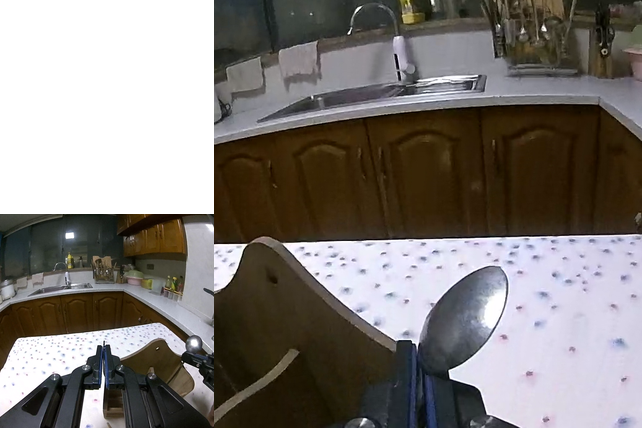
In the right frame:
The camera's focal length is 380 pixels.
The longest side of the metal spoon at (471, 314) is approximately 3.8 cm.
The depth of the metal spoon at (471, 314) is 11.3 cm.
